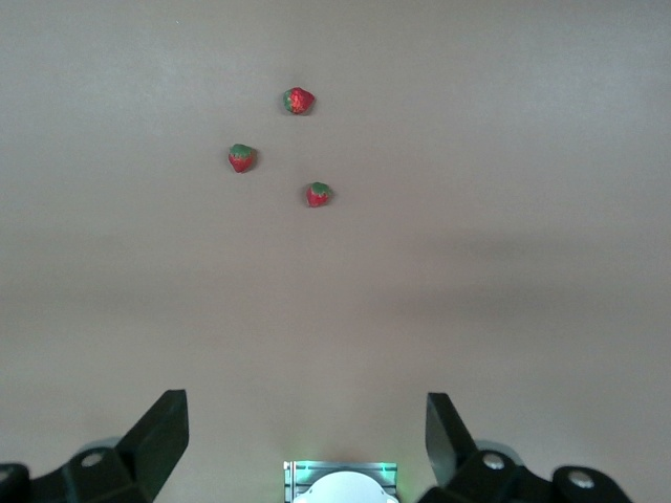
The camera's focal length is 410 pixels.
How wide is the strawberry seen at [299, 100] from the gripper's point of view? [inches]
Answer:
In reality, the strawberry seen at [299, 100] is 1.3 inches wide.
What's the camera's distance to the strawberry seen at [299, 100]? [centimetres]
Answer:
The camera is separated from the strawberry seen at [299, 100] by 51.7 centimetres.
